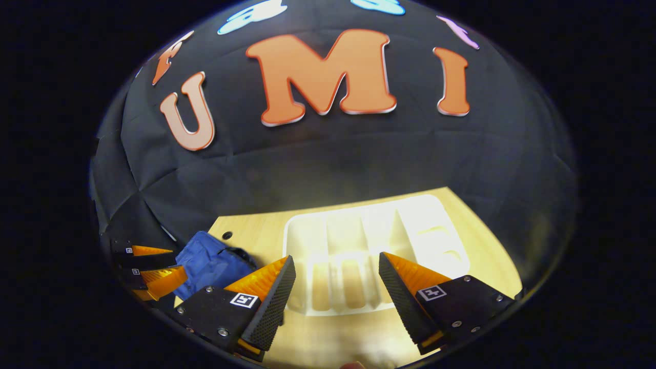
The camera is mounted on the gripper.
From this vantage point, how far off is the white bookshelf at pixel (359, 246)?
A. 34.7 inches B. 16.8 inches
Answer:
B. 16.8 inches
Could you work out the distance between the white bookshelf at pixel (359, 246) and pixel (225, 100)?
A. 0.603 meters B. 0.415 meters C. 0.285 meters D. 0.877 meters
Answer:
A. 0.603 meters
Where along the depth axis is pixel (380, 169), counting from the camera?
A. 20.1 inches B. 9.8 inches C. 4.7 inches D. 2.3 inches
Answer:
A. 20.1 inches
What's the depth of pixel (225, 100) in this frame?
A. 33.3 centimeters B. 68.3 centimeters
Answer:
A. 33.3 centimeters
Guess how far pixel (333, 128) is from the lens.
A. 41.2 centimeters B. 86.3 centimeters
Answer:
A. 41.2 centimeters
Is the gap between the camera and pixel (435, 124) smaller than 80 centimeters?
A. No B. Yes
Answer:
B. Yes
